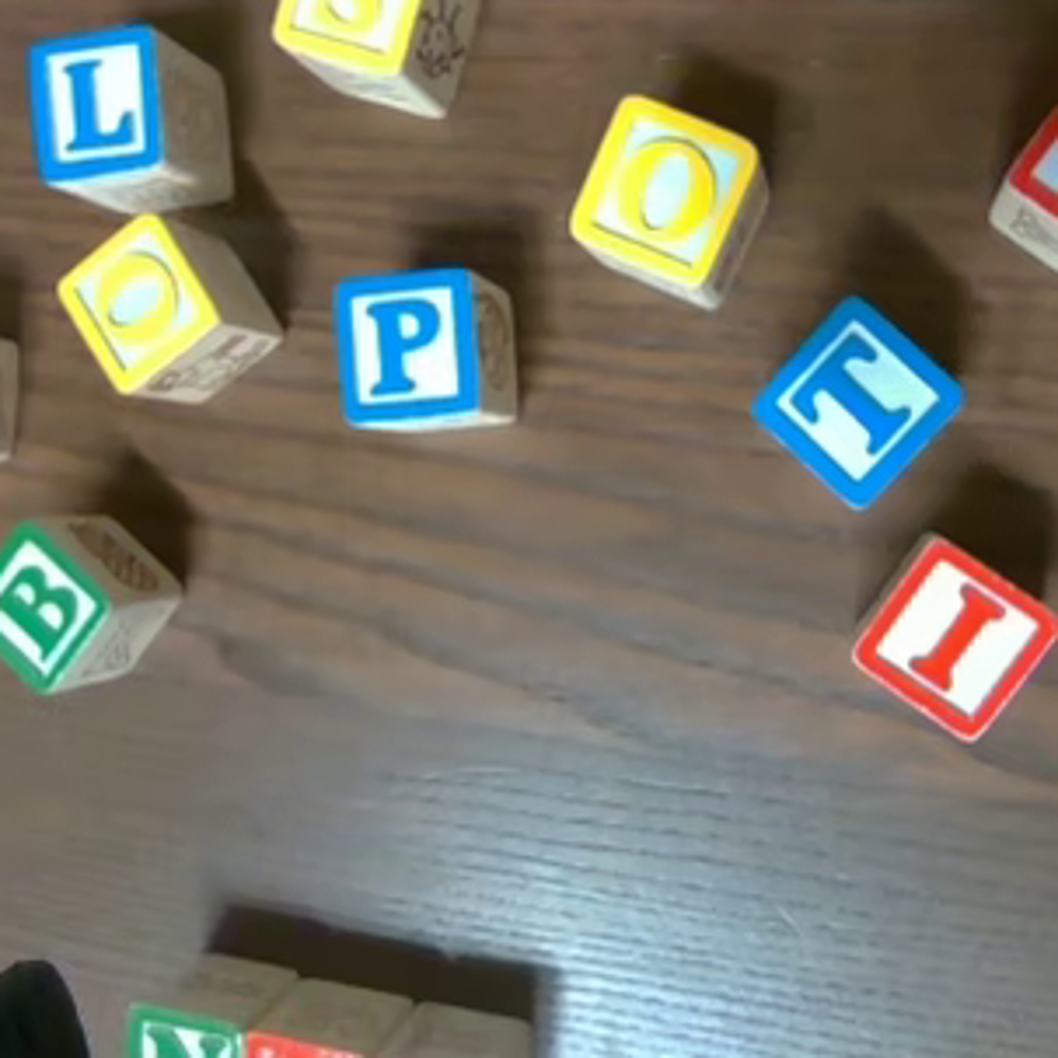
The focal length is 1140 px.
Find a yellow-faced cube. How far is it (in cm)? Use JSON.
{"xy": [162, 302], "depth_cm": 24.3}
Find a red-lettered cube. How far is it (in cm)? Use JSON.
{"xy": [954, 640], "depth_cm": 21.7}
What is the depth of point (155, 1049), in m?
0.26
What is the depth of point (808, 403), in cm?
21.8
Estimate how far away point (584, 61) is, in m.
0.25
